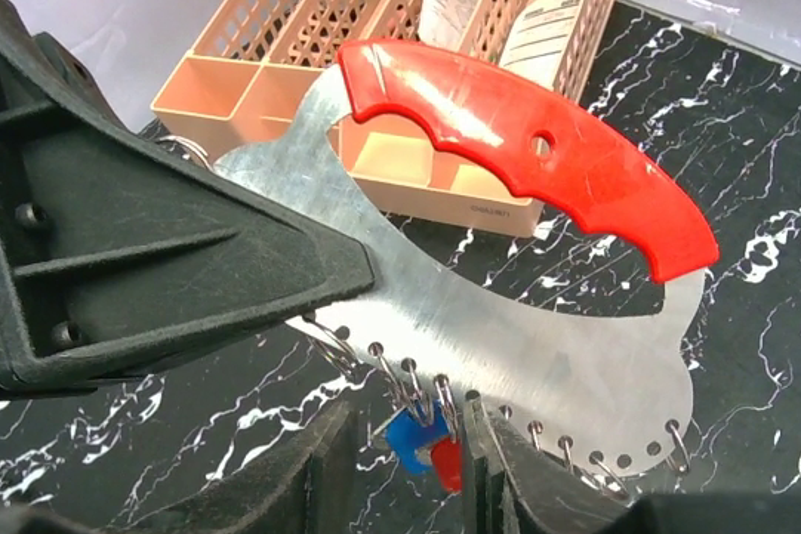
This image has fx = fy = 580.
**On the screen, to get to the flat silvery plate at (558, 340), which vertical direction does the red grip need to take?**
down

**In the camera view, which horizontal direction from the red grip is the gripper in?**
left

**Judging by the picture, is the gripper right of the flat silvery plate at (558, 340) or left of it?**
left

